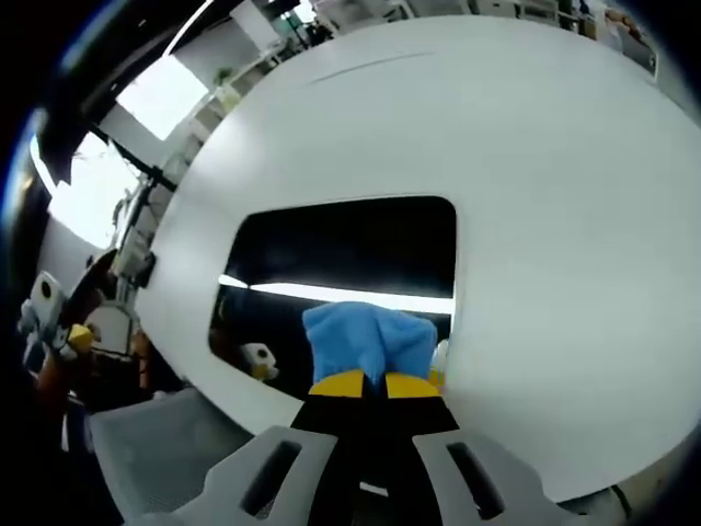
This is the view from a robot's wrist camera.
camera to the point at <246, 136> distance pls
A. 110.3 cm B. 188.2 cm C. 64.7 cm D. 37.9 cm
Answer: D. 37.9 cm
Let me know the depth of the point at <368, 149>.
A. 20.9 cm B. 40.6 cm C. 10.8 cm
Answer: A. 20.9 cm
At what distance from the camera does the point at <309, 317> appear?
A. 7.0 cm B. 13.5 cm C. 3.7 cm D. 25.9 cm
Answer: B. 13.5 cm
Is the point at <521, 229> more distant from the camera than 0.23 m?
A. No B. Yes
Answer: A. No
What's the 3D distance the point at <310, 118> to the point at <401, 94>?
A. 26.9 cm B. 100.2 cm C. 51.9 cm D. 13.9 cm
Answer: D. 13.9 cm
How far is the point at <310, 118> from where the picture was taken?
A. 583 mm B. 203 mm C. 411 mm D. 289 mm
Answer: D. 289 mm
